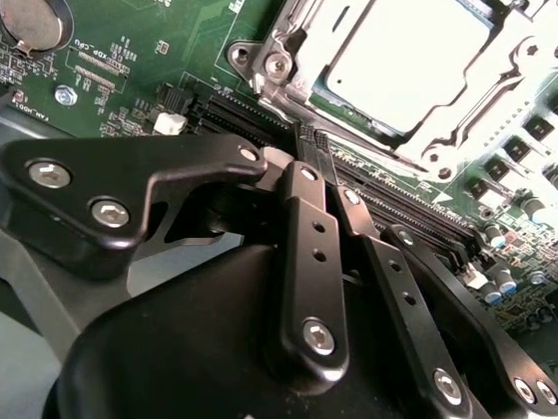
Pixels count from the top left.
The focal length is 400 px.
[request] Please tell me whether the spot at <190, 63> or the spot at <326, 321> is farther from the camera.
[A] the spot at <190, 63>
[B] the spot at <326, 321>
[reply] A
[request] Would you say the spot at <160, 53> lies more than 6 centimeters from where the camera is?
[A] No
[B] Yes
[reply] B
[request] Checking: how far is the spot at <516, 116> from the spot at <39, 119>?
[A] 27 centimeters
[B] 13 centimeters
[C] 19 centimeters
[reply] C
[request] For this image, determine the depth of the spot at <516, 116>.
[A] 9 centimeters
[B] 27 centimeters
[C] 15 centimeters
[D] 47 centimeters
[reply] C
